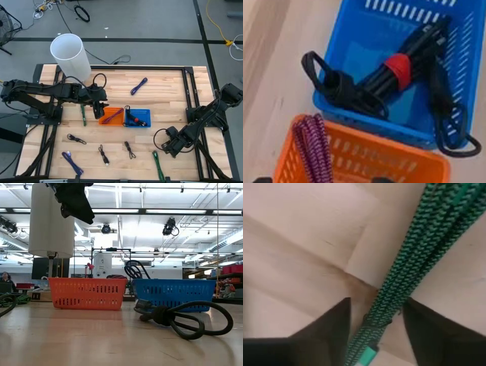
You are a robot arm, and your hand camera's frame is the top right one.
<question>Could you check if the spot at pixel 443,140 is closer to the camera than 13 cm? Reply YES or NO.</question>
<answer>NO</answer>
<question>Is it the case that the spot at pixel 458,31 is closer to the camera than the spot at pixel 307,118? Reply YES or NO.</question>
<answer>NO</answer>
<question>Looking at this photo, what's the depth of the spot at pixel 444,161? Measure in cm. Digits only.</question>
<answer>28.4</answer>
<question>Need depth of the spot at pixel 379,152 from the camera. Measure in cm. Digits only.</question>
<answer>28.9</answer>
